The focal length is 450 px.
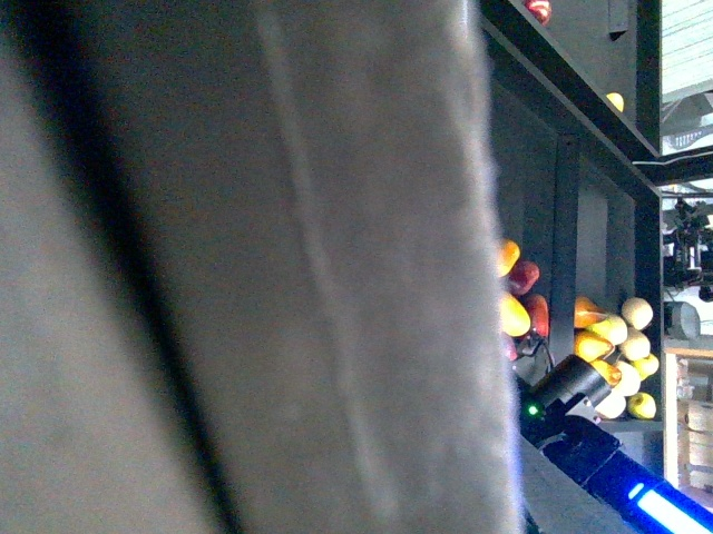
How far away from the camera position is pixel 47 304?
0.253 feet

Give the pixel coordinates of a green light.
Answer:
(533, 411)

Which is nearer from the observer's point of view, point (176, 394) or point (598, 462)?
point (176, 394)

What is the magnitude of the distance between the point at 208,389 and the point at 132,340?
18 mm

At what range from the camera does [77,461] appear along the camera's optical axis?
7.7 cm

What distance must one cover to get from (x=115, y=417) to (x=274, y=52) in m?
0.072

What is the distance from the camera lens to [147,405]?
86 mm

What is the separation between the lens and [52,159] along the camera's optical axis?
0.266ft

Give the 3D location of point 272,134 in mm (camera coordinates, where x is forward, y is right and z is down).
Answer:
(77, -14, -24)

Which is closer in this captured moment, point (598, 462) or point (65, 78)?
point (65, 78)

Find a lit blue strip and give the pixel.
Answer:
(670, 511)

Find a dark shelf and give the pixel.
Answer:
(564, 200)

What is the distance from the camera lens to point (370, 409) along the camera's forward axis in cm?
8.5

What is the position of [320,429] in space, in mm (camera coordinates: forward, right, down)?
(86, -7, 30)

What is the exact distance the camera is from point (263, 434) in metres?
0.088

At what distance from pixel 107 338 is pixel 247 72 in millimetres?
55

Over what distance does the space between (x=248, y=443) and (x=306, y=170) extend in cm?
5.5

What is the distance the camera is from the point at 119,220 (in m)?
0.087

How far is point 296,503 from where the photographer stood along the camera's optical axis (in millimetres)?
90
